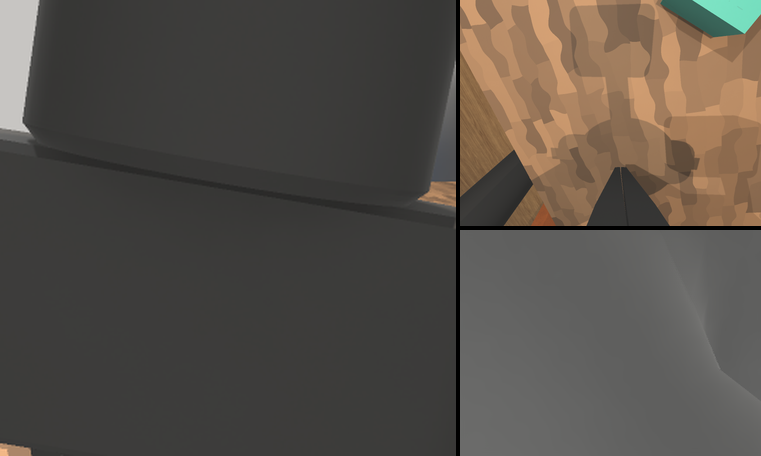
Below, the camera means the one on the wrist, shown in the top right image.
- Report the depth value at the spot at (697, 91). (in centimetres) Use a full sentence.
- Measured from the camera, the spot at (697, 91) is 11.3 centimetres away.
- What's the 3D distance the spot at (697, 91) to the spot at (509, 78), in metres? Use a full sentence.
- The segment joining the spot at (697, 91) and the spot at (509, 78) has a length of 0.149 metres.
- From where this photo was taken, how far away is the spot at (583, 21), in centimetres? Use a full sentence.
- Relative to the camera, the spot at (583, 21) sits at a depth of 10.4 centimetres.
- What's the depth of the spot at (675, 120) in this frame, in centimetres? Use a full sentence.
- From where the picture was taken, the spot at (675, 120) is about 12.4 centimetres away.
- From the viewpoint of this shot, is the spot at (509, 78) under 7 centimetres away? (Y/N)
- N
